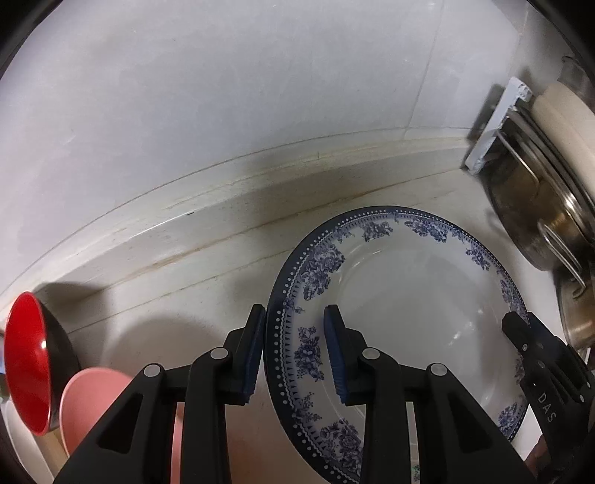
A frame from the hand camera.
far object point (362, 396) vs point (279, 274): point (279, 274)
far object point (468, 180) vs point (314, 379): point (468, 180)
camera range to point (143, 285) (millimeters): 160
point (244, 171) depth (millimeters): 147
